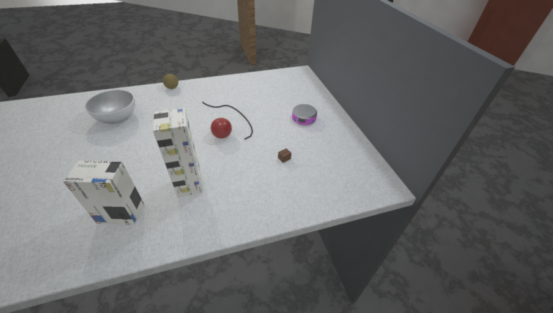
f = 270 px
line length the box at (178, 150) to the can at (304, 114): 459 millimeters
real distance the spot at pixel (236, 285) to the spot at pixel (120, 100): 956 millimeters
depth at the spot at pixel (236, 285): 1320 millimeters
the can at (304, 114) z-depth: 918 millimeters
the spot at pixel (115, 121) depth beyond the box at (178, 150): 273 millimeters
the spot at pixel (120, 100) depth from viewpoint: 956 millimeters
